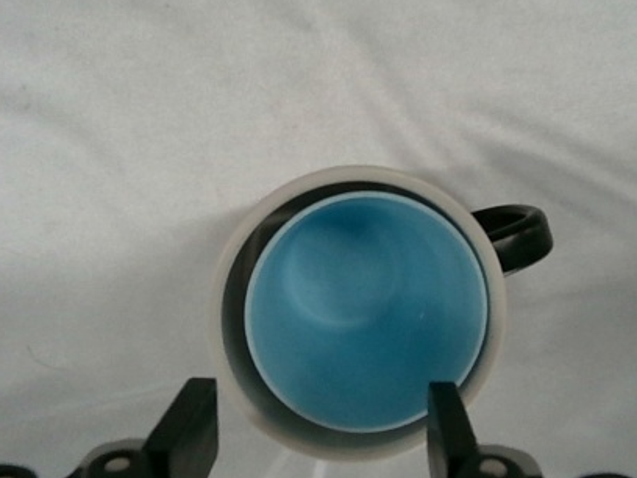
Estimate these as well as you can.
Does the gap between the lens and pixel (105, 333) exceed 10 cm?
Yep.
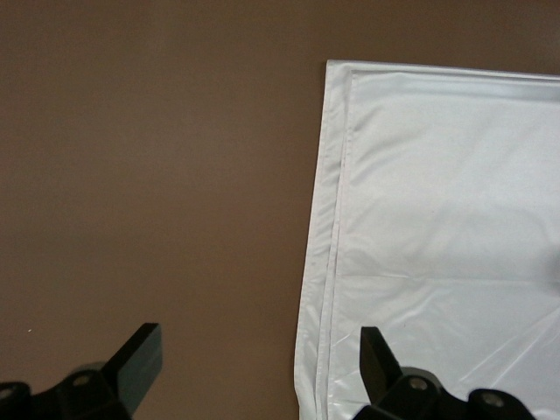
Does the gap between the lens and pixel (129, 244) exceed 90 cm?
Nope.
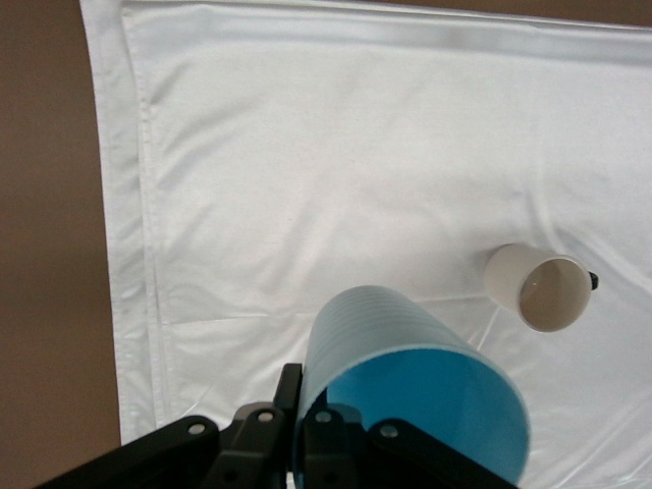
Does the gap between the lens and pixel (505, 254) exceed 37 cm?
Yep.
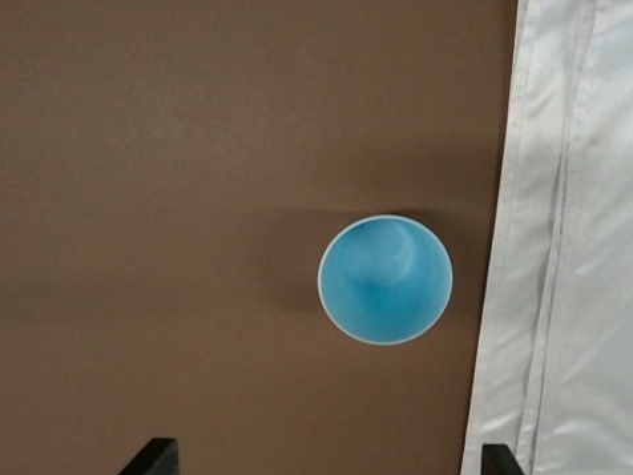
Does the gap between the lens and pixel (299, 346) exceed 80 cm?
Nope.
